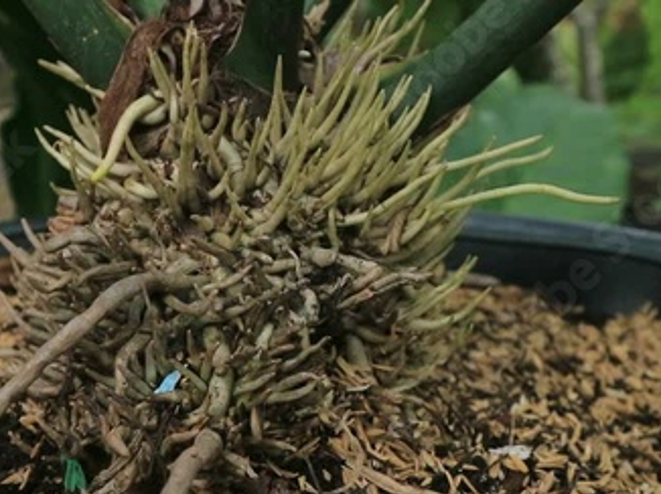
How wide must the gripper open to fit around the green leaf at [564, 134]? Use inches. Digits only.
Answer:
3.8
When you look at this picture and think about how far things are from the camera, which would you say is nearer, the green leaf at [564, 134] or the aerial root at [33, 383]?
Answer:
aerial root
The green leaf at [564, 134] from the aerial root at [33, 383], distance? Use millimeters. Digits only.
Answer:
481
